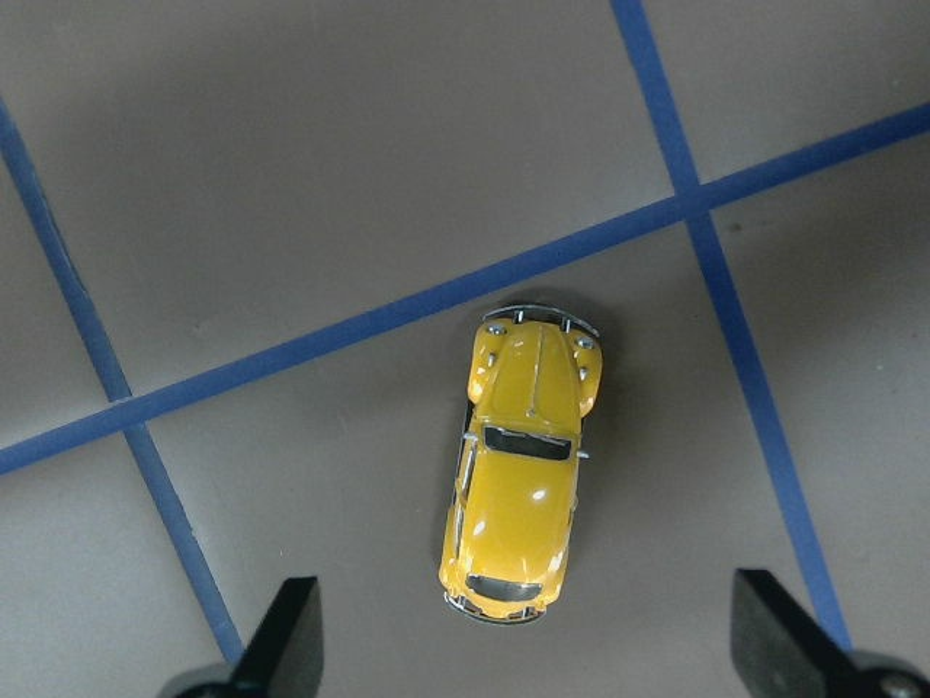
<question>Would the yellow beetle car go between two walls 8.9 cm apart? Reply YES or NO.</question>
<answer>YES.</answer>
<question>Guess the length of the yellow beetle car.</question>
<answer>A ruler laid along the yellow beetle car would read about 11.4 cm.</answer>
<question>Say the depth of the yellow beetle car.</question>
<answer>The distance from the camera to the yellow beetle car is 22.3 cm.</answer>
